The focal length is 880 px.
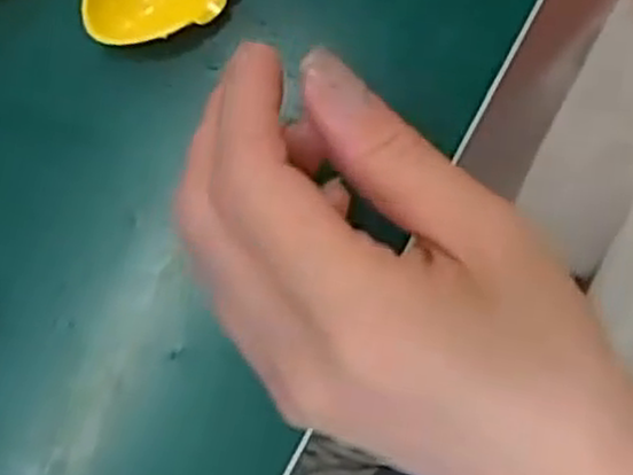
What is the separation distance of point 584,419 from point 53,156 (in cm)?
16.8

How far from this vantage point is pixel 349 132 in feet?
0.652

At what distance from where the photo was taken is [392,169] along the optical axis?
198mm

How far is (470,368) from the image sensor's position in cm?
18.4

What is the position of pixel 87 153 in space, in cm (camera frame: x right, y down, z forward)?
(-6.9, -2.6, 26.6)

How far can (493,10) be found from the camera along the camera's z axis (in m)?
0.270

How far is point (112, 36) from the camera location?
0.256 meters

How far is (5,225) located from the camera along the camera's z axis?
0.878 feet

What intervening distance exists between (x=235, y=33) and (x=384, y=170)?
94 millimetres

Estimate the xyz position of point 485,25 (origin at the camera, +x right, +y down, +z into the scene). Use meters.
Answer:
(0.053, -0.067, 0.270)

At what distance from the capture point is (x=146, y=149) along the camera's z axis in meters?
0.268

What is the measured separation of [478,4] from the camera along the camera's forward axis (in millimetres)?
270

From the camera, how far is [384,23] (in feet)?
0.892

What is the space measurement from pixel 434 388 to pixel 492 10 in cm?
13.8

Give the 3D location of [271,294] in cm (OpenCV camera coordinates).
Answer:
(-0.9, 1.1, 18.2)
